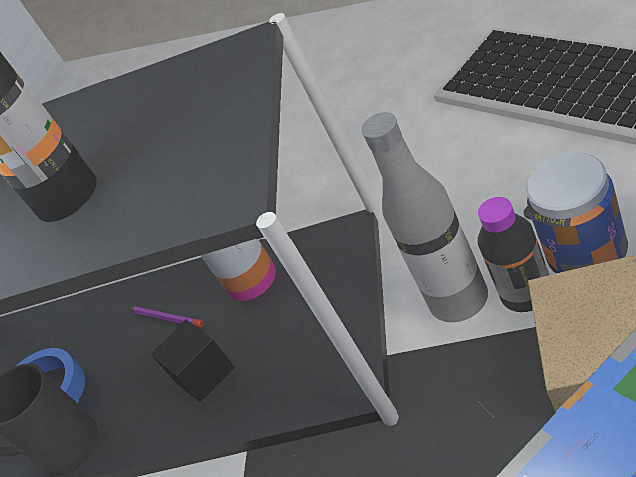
(1) Tell me how far it is between the jar at pixel column 575, row 212 and the bottle at pixel column 424, row 226. (in mm) Tell me briefly.
Solution: I'd say 130mm.
(2) What's the distance from my viewpoint to the jar at pixel column 575, row 212? (in mm) Tell me briefly.
Solution: It's roughly 804mm from the lens.
(3) Compute the depth of the bottle at pixel column 424, row 226 in camera coordinates. (in mm) Tell me briefly.
Solution: Its depth is about 806mm.
(4) What distance is the spot at column 286, row 117 from the camera at? (in mm) Tell me briefly.
Solution: I'd estimate 1235mm.
